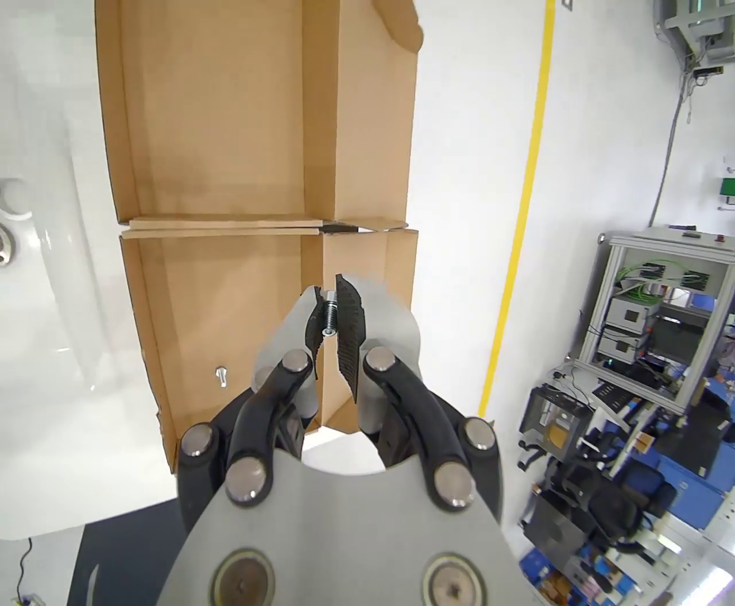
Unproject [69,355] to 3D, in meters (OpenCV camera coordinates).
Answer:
(-0.345, 0.080, 0.321)

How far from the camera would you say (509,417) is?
236.0 centimetres

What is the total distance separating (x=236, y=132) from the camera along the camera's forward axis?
33.8 centimetres

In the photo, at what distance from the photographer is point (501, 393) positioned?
85.72 inches

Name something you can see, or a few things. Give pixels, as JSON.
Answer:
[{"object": "small bolt", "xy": [328, 317]}]

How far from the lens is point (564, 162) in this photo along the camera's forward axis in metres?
1.722

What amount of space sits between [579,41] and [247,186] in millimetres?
2344

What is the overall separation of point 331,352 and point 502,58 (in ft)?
5.617

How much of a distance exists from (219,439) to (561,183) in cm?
233.0

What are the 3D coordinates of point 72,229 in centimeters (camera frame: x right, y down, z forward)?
(-30.9, -6.6, 29.2)

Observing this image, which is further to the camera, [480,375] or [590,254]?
[590,254]

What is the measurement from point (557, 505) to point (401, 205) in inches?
171.86

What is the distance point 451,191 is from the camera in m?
1.390

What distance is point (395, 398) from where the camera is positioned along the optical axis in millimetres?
79

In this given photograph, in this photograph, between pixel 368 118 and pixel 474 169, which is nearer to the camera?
pixel 368 118

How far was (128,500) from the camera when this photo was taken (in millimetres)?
399

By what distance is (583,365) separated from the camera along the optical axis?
2482mm

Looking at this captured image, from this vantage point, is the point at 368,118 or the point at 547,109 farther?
the point at 547,109
